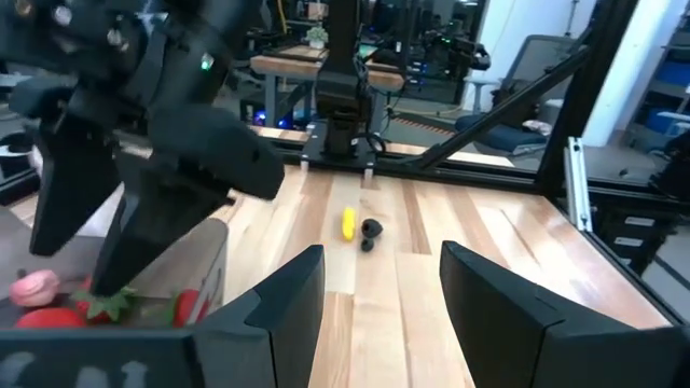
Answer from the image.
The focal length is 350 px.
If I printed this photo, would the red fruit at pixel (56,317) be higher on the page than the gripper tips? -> no
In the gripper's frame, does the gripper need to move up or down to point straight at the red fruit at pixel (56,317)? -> down
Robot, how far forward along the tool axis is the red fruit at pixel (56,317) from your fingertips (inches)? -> 3.6 in
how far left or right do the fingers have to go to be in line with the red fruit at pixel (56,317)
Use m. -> 0.205 m left
